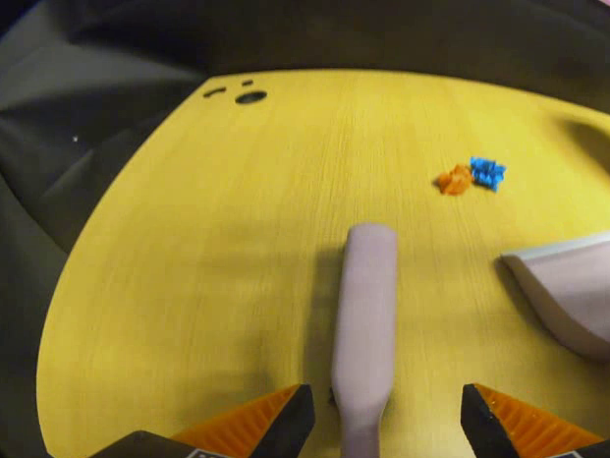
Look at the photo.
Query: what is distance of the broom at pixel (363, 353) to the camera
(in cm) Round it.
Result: 15 cm
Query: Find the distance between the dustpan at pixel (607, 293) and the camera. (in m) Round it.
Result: 0.19 m
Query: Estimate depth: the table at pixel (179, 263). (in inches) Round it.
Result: 11 in
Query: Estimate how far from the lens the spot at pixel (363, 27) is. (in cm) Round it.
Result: 42 cm
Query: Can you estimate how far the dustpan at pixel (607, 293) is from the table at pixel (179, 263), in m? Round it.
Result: 0.42 m
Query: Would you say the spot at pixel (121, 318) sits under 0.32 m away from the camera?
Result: yes
